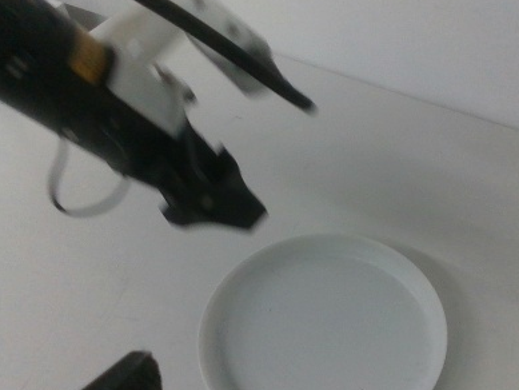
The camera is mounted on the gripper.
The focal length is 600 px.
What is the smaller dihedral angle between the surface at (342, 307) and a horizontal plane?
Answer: 1 degree
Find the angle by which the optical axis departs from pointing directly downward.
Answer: 45 degrees
